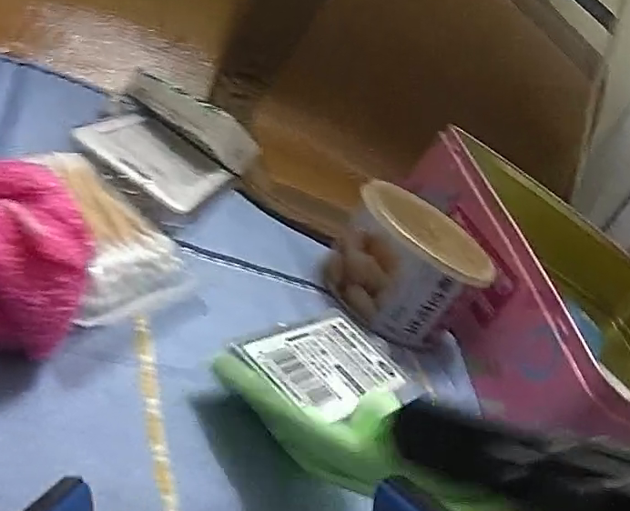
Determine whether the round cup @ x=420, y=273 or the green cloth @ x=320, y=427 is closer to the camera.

The green cloth

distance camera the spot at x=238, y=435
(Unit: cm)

23.3 cm

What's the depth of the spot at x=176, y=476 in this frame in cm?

20.1 cm

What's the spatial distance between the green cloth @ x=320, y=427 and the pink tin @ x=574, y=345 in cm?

15.1 cm

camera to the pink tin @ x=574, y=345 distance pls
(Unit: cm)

31.1 cm

